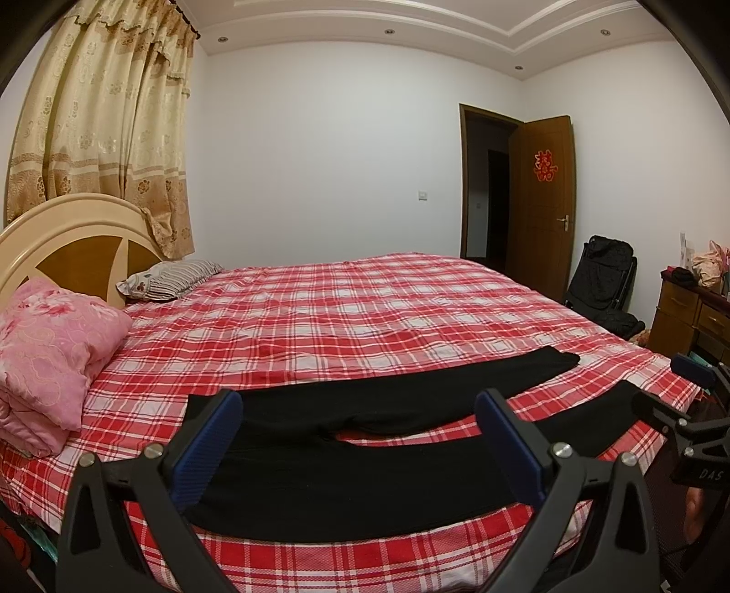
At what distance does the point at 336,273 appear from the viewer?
1369 mm

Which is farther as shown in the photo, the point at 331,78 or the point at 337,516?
the point at 331,78

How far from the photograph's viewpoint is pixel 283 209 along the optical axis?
223.7 cm

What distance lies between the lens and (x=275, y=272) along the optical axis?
4.733 ft

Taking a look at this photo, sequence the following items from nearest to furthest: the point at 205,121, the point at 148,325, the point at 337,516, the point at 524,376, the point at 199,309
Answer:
the point at 337,516 < the point at 524,376 < the point at 148,325 < the point at 199,309 < the point at 205,121

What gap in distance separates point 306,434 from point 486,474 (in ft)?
0.879

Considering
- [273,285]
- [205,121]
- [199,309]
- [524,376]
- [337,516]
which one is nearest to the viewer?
[337,516]

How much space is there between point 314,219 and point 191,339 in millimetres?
1858

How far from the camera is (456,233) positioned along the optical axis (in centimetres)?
259.6

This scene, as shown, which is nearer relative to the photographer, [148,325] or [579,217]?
[148,325]

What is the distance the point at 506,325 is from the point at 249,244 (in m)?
2.163

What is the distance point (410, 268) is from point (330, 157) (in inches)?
55.12

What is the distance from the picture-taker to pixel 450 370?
563 mm

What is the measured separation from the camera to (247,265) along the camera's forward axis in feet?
7.682

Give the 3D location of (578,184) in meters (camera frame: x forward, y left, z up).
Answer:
(1.821, -2.115, 1.204)

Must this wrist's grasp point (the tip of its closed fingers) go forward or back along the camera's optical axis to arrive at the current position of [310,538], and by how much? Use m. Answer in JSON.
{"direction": "forward", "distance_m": 0.112}

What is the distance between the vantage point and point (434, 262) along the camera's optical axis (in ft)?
5.157

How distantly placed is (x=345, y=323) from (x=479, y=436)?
1.689 feet

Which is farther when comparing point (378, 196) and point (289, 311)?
point (378, 196)

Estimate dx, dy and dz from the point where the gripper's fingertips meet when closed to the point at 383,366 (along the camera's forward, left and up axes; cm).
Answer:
(47.4, -6.0, -8.6)

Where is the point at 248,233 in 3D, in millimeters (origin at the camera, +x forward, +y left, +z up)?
(2249, 942, 682)

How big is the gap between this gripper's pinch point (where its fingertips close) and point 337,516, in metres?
0.256

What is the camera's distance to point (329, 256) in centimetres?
245.3

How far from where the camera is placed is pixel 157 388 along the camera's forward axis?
47.6 cm

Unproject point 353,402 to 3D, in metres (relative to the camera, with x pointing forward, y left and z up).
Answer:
(0.469, 0.004, -0.158)

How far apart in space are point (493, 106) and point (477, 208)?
6.840ft

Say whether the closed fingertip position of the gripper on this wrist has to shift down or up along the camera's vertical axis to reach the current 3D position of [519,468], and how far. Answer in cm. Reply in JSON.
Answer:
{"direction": "down", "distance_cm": 1.9}
